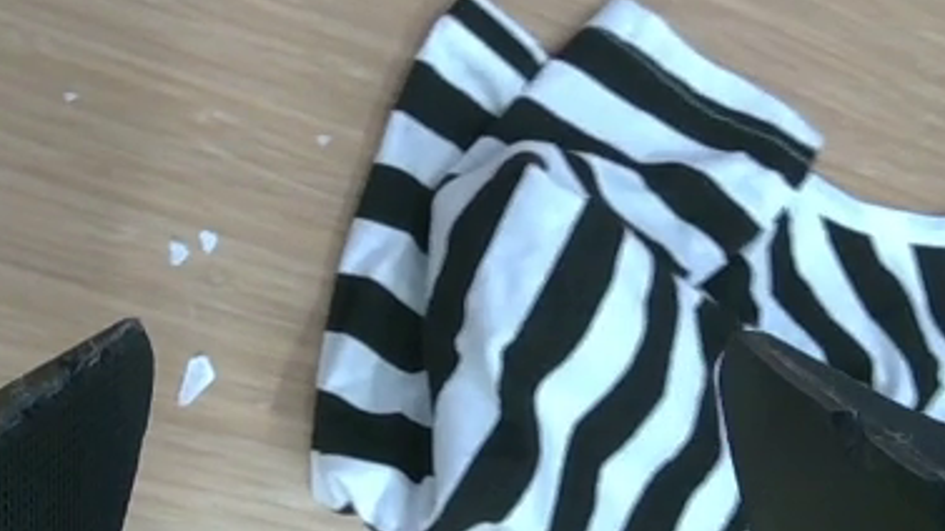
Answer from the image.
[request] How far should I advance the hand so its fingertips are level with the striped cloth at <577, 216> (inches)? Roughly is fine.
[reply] 4 in
